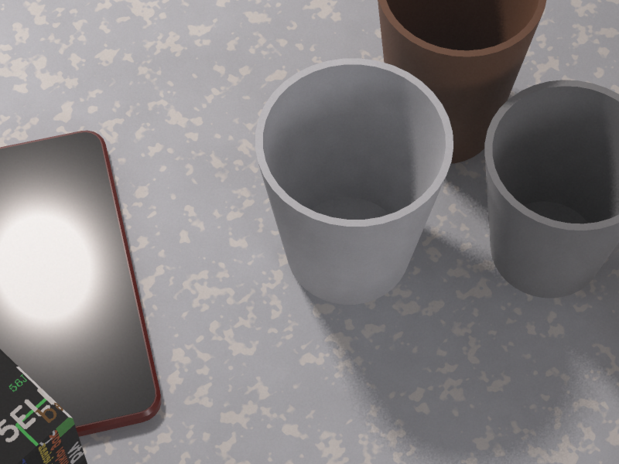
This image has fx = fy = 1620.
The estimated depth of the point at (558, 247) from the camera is sixty-four centimetres.
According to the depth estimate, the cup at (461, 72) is sixty-five centimetres from the camera.
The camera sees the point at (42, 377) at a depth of sixty-six centimetres.
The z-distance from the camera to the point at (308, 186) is sixty-nine centimetres.
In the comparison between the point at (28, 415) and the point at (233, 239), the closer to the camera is the point at (28, 415).
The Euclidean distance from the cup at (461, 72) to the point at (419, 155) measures four centimetres.
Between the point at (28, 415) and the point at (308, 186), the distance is twenty-four centimetres.
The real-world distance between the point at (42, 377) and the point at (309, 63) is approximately twenty centimetres.
